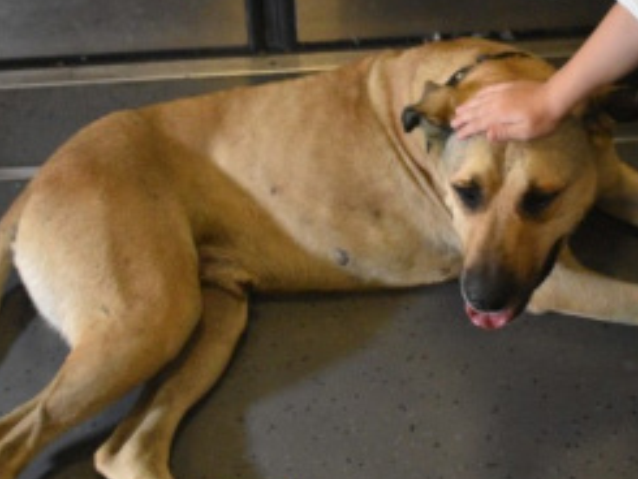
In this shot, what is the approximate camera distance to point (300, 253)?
8.94 feet

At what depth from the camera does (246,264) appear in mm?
2752

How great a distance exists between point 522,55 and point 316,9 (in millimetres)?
1226

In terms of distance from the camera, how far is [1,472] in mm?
2321

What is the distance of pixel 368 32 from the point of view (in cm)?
368

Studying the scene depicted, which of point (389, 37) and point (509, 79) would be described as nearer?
point (509, 79)

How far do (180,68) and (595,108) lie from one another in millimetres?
1698

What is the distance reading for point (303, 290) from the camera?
2815 mm

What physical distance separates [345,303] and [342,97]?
19.7 inches

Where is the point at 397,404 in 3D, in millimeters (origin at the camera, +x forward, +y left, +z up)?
(2560, -175, -366)

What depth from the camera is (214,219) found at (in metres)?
2.71

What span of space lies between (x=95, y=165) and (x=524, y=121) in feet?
3.21

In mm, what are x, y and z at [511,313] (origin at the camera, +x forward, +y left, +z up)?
(2360, -399, -154)

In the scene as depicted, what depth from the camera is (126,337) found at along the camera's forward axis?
2.41 m

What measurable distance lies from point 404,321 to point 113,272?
706 millimetres

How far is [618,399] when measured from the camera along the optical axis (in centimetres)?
250

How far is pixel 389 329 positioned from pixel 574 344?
0.44m

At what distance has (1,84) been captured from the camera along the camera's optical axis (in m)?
3.69

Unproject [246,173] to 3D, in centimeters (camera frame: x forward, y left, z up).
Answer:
(268, 16, 15)

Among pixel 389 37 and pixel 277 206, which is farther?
pixel 389 37
